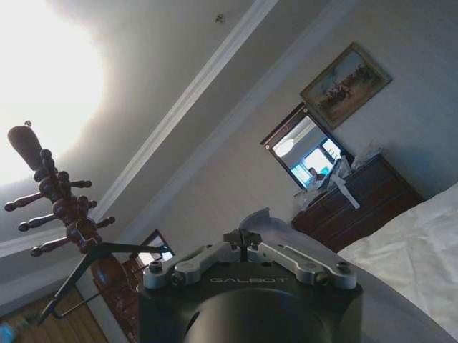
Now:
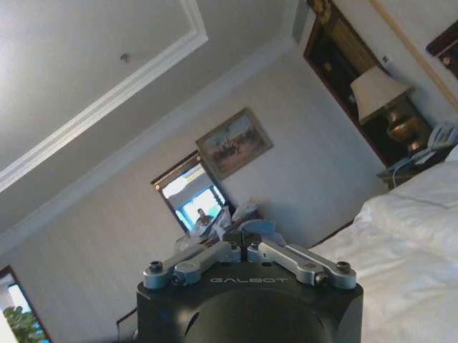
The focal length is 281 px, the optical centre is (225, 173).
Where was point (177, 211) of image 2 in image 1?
[291, 168]
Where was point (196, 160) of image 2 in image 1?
[303, 113]
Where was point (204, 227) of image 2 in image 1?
[320, 181]
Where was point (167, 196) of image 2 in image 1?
[279, 155]
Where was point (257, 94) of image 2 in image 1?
[365, 23]
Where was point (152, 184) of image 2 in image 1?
[261, 144]
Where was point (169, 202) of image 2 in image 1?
[281, 160]
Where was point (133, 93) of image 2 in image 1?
[232, 54]
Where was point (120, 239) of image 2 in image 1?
[240, 201]
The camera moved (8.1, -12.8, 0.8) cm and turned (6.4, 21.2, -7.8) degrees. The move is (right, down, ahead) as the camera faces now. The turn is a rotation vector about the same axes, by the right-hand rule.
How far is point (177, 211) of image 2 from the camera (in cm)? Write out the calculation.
In image 1: (291, 168)
Lens distortion: small
With the camera's turn undone = (291, 168) rotated by (-6.4, -21.2, 7.8) degrees = (184, 201)
Parallax in y = 201 - 211 = -10 px
Pixels from centre = 201 - 173 = 28 px
Depth = (focal length · move down - pixels from centre · move ahead) / parallax = (281 · (-12.8) - 28 · 0.8) / (-10) = (-3596.8 - 22.4) / (-10) = -3619.2 / (-10) = 361.9 cm
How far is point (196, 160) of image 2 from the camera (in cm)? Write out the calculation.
In image 1: (303, 113)
Lens distortion: small
With the camera's turn undone = (303, 113) rotated by (-6.4, -21.2, 7.8) degrees = (202, 151)
Parallax in y = 151 - 160 = -9 px, too small to triangulate
Depth by eye ≈ 361.8 cm
